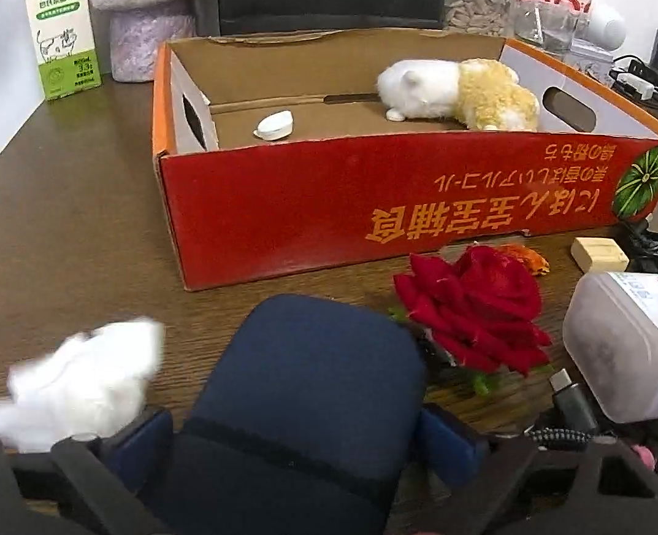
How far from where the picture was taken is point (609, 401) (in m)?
0.15

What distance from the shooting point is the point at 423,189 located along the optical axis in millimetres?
204

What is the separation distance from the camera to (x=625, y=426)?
5.72 inches

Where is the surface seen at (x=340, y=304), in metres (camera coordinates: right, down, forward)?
(0.004, 0.013, 0.166)

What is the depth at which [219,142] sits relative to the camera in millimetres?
326

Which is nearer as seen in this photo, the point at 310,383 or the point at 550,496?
the point at 550,496

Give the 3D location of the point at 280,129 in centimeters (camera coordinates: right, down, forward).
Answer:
(-3.5, -10.2, 32.7)

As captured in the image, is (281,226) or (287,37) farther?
(287,37)

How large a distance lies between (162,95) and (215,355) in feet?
0.44

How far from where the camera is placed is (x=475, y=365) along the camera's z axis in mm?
144

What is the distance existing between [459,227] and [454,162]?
43 millimetres

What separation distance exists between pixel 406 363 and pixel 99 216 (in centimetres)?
21.1

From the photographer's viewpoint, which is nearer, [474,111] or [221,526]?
[221,526]

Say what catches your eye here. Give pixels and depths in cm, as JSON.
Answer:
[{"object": "navy case", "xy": [307, 399], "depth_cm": 13.6}, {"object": "red box", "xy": [362, 208], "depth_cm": 20.2}, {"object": "fluffy plush toy", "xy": [460, 92], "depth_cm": 34.6}, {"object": "rose", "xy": [473, 307], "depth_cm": 14.9}]

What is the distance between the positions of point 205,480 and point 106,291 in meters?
0.13

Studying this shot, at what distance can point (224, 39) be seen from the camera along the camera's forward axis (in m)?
0.34

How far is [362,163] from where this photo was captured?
18.5 centimetres

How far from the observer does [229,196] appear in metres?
0.18
